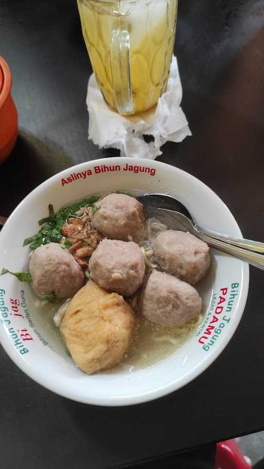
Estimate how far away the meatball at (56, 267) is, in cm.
27.8
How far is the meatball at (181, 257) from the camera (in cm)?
28.5
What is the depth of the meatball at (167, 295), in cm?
27.0
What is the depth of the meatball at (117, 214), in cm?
30.0
